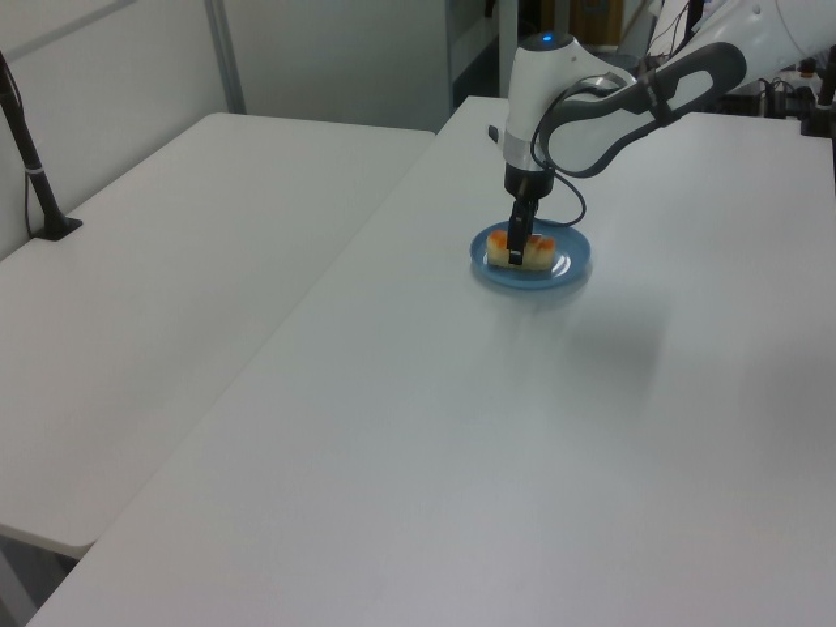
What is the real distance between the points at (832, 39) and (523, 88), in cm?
37.2
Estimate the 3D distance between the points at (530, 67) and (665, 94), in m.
0.20
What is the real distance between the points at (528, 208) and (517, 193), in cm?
2.8
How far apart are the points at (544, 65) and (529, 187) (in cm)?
19.1
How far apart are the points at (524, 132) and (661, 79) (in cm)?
23.3
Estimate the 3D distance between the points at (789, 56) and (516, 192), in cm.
41.3
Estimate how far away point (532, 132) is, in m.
1.11
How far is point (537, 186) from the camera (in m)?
1.17
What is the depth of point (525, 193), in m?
1.18
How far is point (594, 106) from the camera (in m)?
0.97
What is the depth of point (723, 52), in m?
0.89
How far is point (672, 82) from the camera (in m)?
0.92
